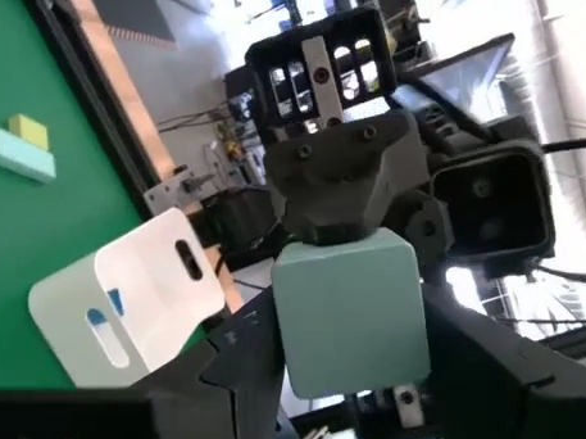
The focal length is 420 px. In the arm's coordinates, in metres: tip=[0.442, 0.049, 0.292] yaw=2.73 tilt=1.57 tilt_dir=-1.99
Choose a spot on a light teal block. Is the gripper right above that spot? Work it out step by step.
Light teal block: at (348, 315)
Spot straight below the gripper: left of the image
Offset right in the image ≈ -0.009 m (measured parallel to the ground, though from here the point appears right of the landing spot)
Offset up in the image ≈ -0.018 m
Image right, in the arm's axes = (cos(yaw), sin(yaw)) = (cos(2.73), sin(2.73)) = (-0.916, 0.400)
Image up, in the arm's axes = (-sin(yaw), cos(yaw)) = (-0.400, -0.916)
Move = offset right × image right + offset up × image up = -0.009 × (-0.916, 0.400) + (-0.018) × (-0.400, -0.916) = (0.015, 0.013) m
Goal = tip + move = (0.442, 0.049) + (0.015, 0.013) = (0.457, 0.062) m
Length of the move = √(0.015² + 0.013²) = 0.01985 m
Lined up (within 0.02 m)? 0.01985 < 0.02, so yes
